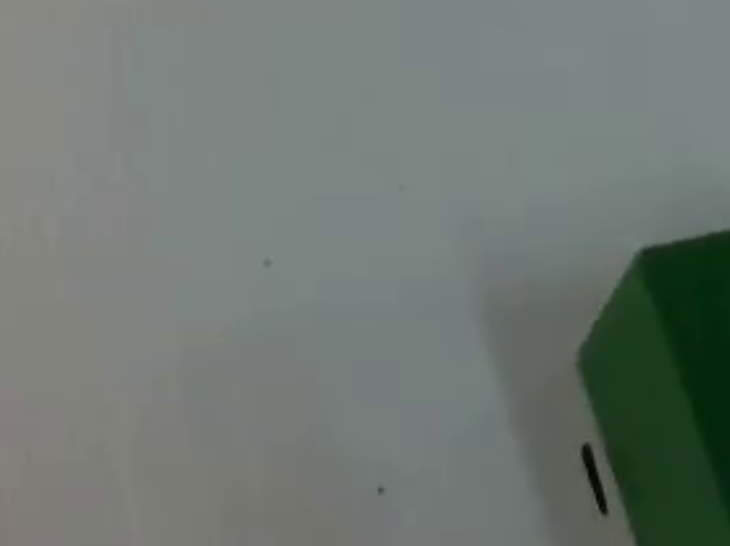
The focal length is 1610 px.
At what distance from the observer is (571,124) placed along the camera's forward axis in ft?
0.979

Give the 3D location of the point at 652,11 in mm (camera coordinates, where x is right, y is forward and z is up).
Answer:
(56, 309, 51)

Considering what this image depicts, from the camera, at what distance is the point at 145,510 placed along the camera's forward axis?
267 mm

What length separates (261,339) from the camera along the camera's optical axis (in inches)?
10.99

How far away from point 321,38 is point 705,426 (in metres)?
0.118

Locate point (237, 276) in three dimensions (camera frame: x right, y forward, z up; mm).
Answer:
(-22, 284, -1)

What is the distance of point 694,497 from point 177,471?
87 mm

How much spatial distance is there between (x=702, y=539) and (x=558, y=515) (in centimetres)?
4.2

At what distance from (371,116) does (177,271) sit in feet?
0.151

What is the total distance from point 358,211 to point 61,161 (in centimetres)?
5.2

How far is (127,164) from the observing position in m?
0.291

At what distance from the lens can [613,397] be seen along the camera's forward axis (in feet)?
0.857

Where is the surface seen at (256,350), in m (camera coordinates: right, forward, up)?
(-0.018, 0.278, -0.013)

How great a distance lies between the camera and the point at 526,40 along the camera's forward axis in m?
0.305

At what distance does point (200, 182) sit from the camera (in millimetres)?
290

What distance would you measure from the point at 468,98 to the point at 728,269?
0.273ft

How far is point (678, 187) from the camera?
0.966 ft

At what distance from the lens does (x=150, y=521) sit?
0.266 metres
